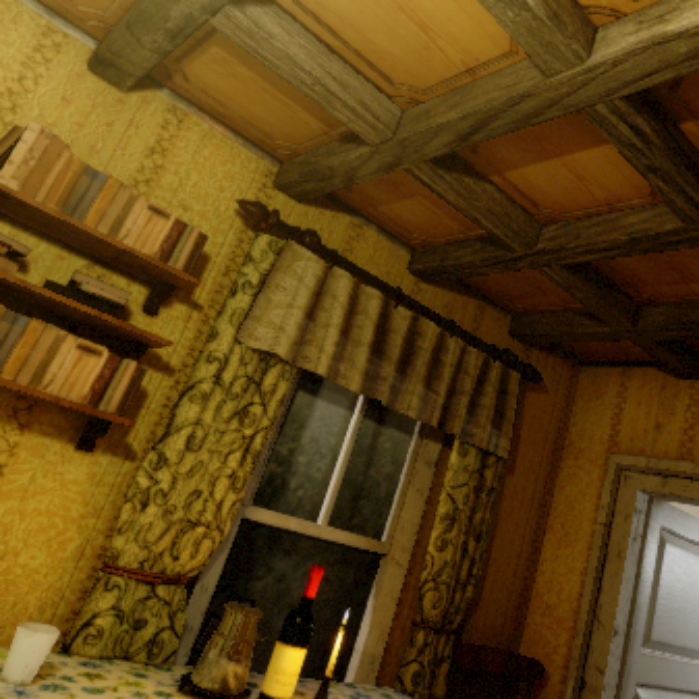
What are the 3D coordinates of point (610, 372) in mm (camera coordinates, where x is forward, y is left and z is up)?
(4150, -1728, -147)

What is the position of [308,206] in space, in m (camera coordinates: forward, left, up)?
(3.19, 0.17, 0.69)

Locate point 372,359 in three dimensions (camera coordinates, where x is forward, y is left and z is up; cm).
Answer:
(314, -13, -4)

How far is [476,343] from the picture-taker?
356 cm

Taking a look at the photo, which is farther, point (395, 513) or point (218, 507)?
point (395, 513)

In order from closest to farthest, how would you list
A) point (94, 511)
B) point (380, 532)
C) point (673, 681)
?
1. point (94, 511)
2. point (380, 532)
3. point (673, 681)

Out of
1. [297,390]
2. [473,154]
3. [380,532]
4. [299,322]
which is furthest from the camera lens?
[380,532]

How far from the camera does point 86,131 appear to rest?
2.67 metres

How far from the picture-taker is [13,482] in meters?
2.57

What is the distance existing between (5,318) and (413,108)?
149 cm

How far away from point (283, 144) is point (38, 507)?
167 cm

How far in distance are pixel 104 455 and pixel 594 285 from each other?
2.19 meters

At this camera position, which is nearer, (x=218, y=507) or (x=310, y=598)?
(x=310, y=598)

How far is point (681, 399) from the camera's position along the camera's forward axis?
367 centimetres

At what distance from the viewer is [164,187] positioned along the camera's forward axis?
283 cm

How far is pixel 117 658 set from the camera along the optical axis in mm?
2616

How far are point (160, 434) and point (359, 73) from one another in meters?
1.52

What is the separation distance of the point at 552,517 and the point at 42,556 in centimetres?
279

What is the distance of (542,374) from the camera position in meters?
4.13

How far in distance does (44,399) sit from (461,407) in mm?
1858

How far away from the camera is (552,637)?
382cm

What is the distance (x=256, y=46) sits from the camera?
2151 millimetres

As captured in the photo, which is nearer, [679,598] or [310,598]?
[310,598]
